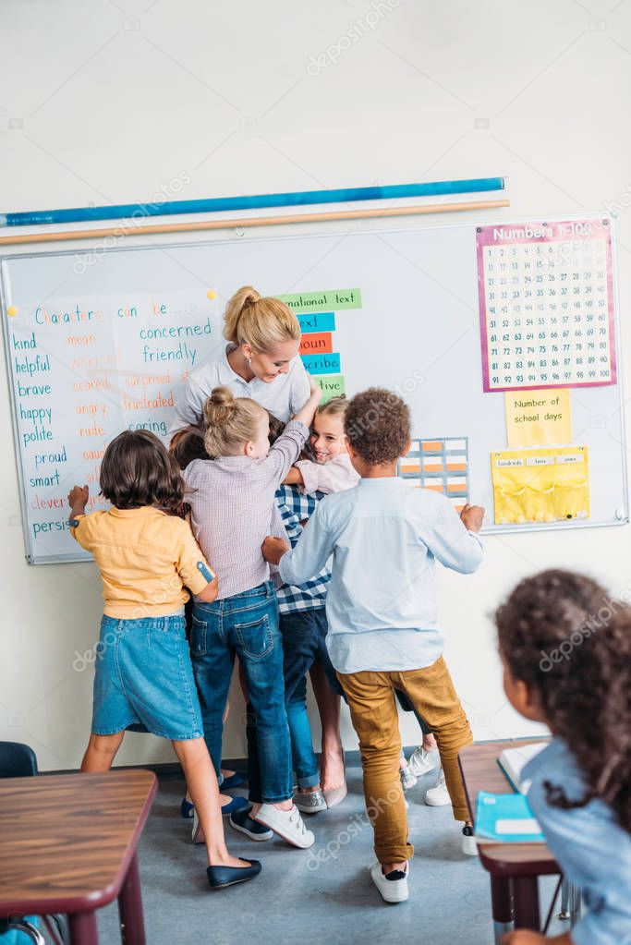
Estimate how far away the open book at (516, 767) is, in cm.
152.8
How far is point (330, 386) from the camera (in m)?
3.06
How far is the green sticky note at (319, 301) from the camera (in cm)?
302.9
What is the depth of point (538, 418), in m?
3.07
